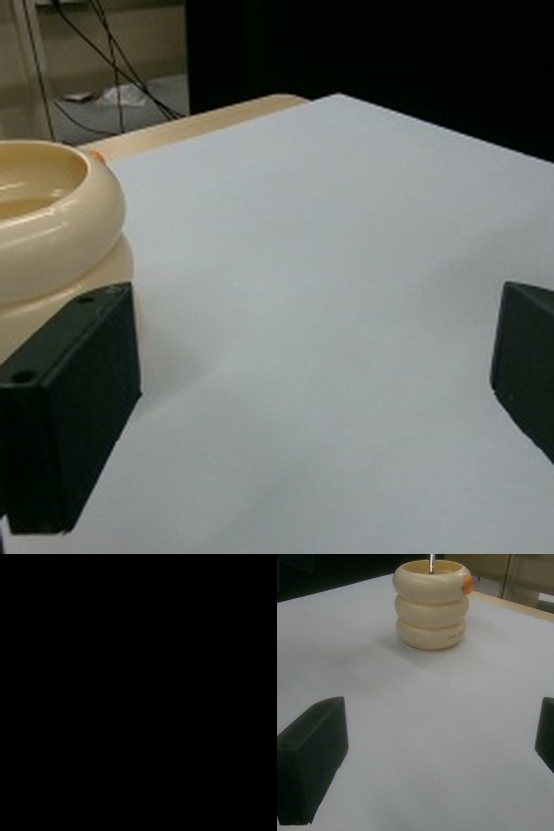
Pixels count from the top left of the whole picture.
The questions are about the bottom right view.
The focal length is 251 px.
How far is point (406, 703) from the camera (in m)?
0.268
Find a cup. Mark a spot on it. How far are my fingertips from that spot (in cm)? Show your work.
Where the fingertips would meet: at (438, 711), depth ≈ 11.2 cm
Cup: at (432, 602), depth ≈ 30.4 cm
Forward = object depth - fingertip depth = 30.4 - 11.2 = 19.2 cm
Right of the fingertips ≈ 0.8 cm
Down from the fingertips ≈ -11.8 cm
Total distance = sqrt(forward^2 + right^2 + down^2) = sqrt(19.2^2 + 0.8^2 + (-11.8)^2) = 22.6 cm
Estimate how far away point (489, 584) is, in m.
1.579
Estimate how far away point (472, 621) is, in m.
0.422
